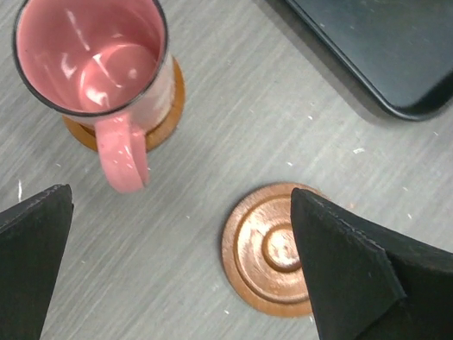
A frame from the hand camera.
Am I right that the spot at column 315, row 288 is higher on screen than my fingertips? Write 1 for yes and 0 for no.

0.

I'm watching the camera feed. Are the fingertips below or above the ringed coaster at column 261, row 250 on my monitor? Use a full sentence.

In the picture, the fingertips are above the ringed coaster at column 261, row 250.

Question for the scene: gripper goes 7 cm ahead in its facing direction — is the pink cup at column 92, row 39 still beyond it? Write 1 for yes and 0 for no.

1

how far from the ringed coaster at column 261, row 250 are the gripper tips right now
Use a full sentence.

The distance separating the ringed coaster from the fingertips is 18.5 cm.

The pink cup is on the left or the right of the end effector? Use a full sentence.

Measured against the claw, the pink cup lies left.

